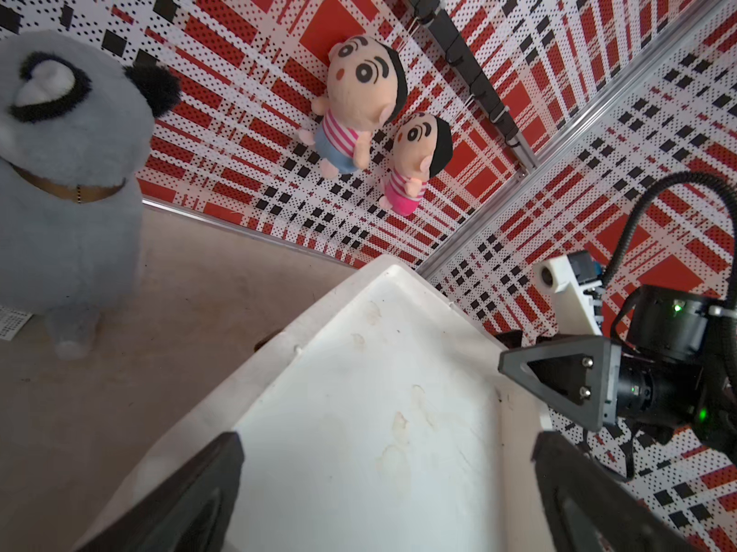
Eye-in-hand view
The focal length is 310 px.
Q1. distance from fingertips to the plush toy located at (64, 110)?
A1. About 310 millimetres

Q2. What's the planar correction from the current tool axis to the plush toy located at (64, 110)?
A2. Left: 232 millimetres, up: 85 millimetres

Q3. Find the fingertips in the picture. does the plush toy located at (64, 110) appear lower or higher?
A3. Higher

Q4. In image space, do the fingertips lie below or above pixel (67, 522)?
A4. Above

